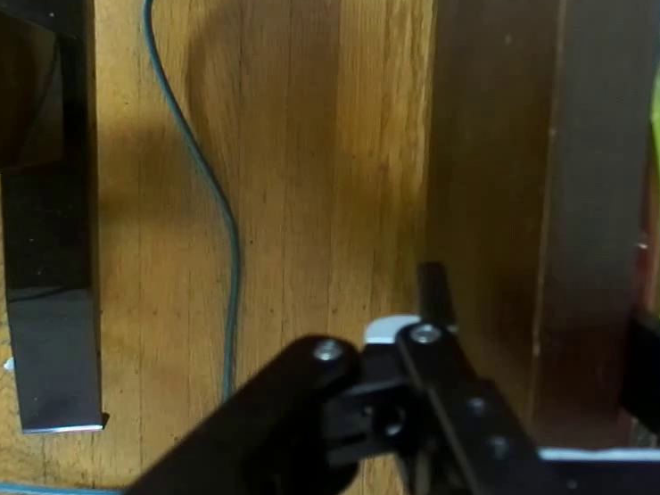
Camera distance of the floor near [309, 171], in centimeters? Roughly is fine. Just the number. 75
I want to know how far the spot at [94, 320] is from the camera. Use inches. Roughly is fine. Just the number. 24
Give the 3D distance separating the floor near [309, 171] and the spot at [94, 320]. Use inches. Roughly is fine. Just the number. 11
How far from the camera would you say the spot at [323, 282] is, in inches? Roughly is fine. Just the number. 31
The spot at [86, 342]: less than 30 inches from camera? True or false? true
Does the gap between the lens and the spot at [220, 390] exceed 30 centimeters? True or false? true
